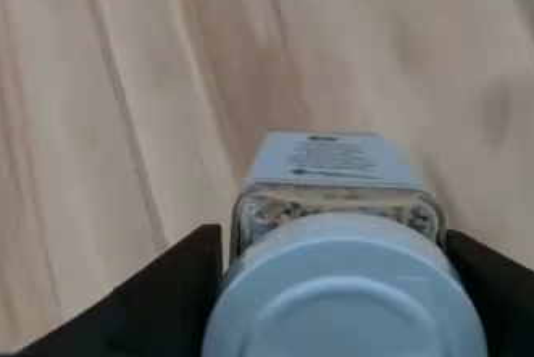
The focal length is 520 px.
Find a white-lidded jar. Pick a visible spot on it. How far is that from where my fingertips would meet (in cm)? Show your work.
Where the fingertips would meet: pixel (334, 251), depth ≈ 10.9 cm
White-lidded jar: pixel (341, 320), depth ≈ 8.0 cm
Ahead = object depth - fingertip depth = 8.0 - 10.9 = -2.9 cm
Right of the fingertips ≈ -0.2 cm
Down from the fingertips ≈ 0.6 cm
Distance = sqrt(ahead^2 + right^2 + down^2) = sqrt((-2.9)^2 + (-0.2)^2 + 0.6^2) = 3.0 cm
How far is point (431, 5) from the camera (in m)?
0.278
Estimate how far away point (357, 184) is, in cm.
10.9
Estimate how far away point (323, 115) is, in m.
0.288
